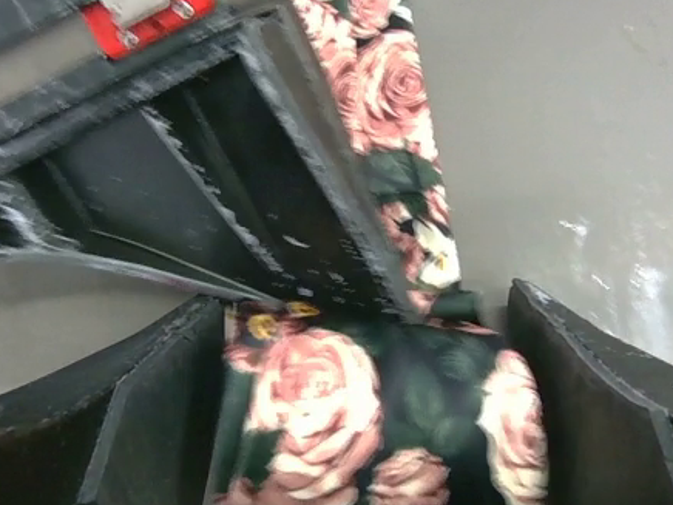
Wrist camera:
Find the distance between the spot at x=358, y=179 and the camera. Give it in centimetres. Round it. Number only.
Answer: 12
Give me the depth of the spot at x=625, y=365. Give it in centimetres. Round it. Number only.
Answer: 9
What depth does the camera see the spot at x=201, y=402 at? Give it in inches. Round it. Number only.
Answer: 5
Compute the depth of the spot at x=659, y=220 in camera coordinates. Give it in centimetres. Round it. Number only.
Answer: 15
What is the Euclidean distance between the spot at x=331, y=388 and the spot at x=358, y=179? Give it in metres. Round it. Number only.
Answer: 0.04
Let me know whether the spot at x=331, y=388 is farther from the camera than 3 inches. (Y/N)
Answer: Y.
